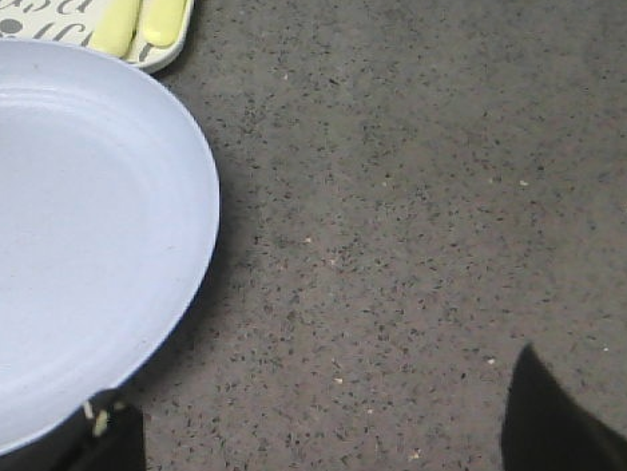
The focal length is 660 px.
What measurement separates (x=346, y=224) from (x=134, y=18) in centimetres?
18.8

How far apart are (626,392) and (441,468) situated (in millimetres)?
90

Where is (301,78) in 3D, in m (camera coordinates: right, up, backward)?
(-0.007, 0.091, -0.385)

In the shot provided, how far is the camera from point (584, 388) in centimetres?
28.7

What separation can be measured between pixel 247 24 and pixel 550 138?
0.19 metres

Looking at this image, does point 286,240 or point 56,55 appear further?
point 56,55

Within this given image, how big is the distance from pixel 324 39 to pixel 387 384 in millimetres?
221

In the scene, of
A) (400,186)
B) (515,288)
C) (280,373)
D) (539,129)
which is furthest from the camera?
(539,129)

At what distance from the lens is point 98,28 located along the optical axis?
392 mm

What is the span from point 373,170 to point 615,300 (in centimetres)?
13.3

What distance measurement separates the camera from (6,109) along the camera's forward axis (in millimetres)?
352

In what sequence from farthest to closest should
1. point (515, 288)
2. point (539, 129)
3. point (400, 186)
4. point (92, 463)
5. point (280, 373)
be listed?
1. point (539, 129)
2. point (400, 186)
3. point (515, 288)
4. point (280, 373)
5. point (92, 463)

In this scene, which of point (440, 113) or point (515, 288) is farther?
point (440, 113)

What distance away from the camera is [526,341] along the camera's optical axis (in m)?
0.30

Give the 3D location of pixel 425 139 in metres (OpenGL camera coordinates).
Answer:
(0.062, 0.052, -0.363)

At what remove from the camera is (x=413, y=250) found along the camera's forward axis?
32.2 centimetres

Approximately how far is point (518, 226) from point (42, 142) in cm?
24.9

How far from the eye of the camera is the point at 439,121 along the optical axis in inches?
14.61

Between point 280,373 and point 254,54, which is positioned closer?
point 280,373

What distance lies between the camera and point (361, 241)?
0.32 m

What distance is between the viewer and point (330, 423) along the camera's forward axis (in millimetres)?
273

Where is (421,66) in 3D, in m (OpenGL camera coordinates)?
(0.064, 0.100, -0.396)

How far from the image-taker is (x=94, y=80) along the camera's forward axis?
0.35 meters
